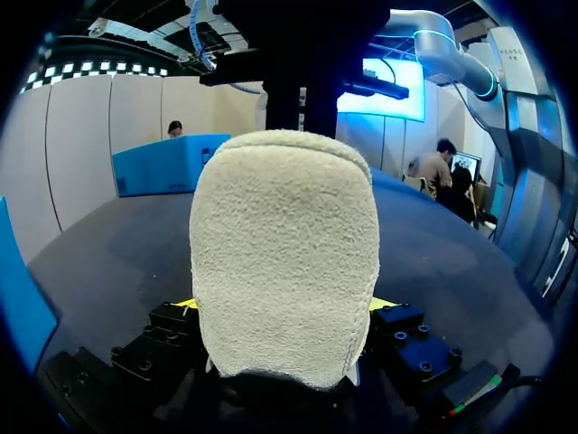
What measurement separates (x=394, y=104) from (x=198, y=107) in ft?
7.986

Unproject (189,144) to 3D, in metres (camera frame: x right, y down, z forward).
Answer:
(-0.231, -0.182, 0.383)

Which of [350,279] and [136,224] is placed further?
[136,224]

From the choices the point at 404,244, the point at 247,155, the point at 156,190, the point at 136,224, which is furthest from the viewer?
the point at 156,190

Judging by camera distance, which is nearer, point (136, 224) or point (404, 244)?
point (404, 244)

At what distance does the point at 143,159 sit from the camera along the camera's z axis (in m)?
0.380

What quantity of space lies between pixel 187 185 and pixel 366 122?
210.9 cm

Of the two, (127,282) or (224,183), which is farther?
(127,282)

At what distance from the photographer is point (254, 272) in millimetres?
51

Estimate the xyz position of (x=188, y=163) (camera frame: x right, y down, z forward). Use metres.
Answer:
(-0.235, -0.139, 0.397)

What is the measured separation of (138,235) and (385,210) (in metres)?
0.437

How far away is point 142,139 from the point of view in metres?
1.695

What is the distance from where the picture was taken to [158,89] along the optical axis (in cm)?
158.2

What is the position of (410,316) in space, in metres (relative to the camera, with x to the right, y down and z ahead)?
(0.049, 0.038, 0.057)

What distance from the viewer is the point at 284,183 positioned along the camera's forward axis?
4.9 cm

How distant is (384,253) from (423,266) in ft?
0.175

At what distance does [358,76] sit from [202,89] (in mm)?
2920

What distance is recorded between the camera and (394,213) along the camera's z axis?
32.1 cm

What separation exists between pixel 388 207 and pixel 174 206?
438 mm

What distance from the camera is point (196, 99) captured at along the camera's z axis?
204.2 cm

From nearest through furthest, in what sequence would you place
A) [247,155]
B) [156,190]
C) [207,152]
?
[247,155], [156,190], [207,152]

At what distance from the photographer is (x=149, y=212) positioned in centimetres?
31.6

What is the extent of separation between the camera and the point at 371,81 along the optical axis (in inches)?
3.45
